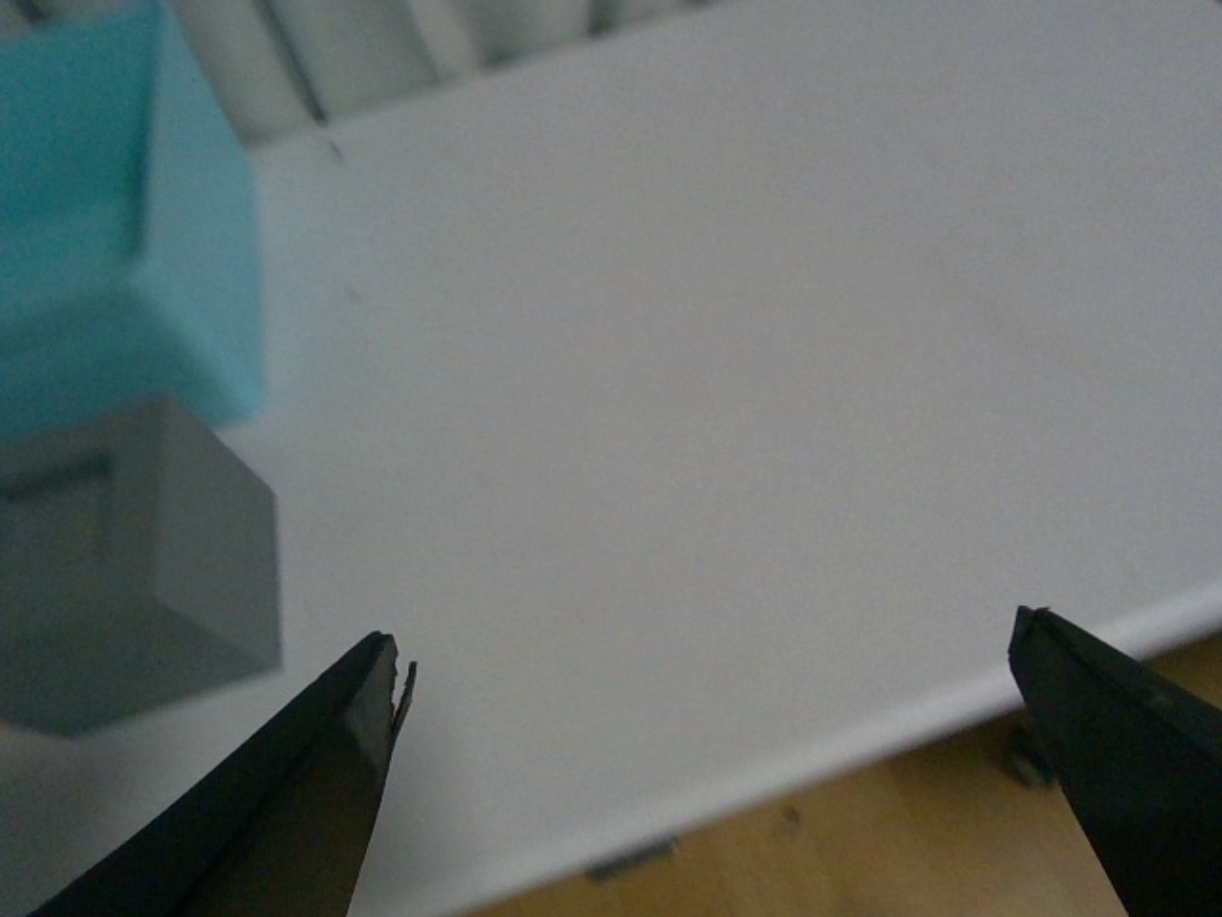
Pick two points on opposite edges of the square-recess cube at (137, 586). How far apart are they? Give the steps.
Real size ≈ 12.1 cm
Endpoints: (132, 408), (141, 712)
Apparent size = √((141 - 132)² + (712 - 408)²) = 304 px
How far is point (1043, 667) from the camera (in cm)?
9.4
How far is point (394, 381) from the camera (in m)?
0.384
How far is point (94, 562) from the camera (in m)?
0.252
